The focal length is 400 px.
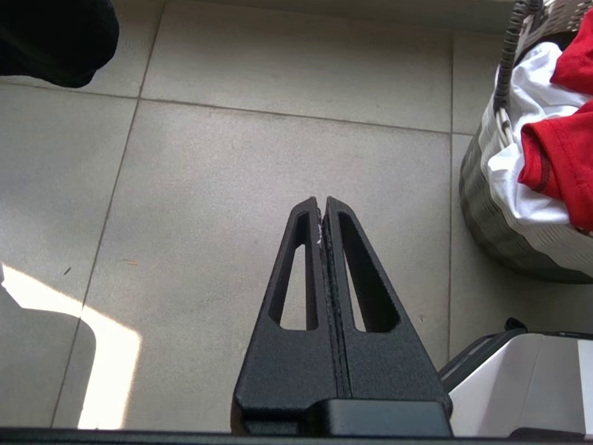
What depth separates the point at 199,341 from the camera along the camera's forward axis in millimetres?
654

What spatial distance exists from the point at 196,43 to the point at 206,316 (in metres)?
0.54

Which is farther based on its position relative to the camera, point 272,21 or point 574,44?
point 272,21

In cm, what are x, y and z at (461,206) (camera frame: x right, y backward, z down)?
(29.4, -73.3, -2.9)

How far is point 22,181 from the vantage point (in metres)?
0.72

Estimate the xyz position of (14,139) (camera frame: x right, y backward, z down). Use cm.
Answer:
(-54.0, -74.4, -15.9)

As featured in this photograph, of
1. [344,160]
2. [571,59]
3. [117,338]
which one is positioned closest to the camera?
[571,59]

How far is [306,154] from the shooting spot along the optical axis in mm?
753

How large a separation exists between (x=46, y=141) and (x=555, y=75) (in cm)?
80.6

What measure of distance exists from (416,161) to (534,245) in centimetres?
31.4

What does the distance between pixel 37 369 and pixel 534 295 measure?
33.03 inches

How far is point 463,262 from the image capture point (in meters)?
0.70

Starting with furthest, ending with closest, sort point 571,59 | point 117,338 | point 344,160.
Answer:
point 344,160
point 117,338
point 571,59

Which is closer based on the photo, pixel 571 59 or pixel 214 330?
pixel 571 59

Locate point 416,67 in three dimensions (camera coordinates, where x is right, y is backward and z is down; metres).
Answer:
(0.238, -0.812, -0.310)

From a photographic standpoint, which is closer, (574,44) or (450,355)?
(574,44)

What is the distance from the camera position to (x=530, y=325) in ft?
2.22

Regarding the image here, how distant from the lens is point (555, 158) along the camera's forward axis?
1.162 feet

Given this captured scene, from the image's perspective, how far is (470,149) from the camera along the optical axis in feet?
2.00

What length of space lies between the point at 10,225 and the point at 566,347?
2.789ft

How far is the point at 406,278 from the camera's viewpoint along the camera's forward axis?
27.37 inches

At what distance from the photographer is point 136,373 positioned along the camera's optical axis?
2.090 ft

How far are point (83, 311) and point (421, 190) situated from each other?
630mm
